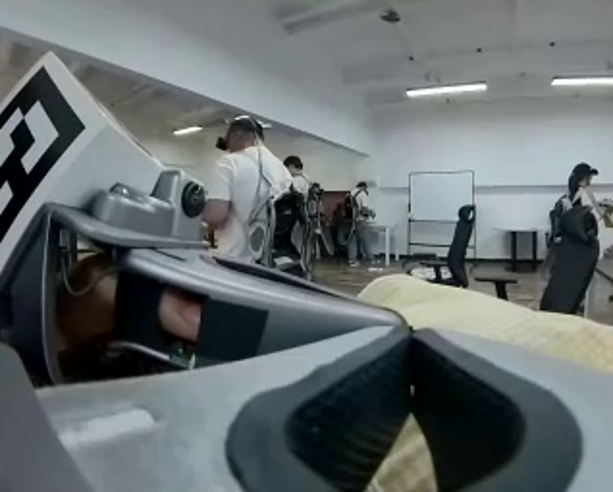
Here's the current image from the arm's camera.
Prompt: Find the depth of point 405,143.
Response: Around 5.32 metres

Prompt: Say which is more distant from the camera: point 347,110 or point 239,39.
Response: Point 347,110

Prompt: between point 448,228 and point 305,97 which is further from camera
Response: Point 448,228

Prompt: Estimate how far from the lens point 398,45 is.
Response: Around 3.61 metres

Prompt: How far is point 563,143 from me, looking through this camera?
Response: Around 3.61 metres

Prompt: Roughly how far is point 305,97 from point 347,110 in the actual scene?
Response: Around 1.25 metres

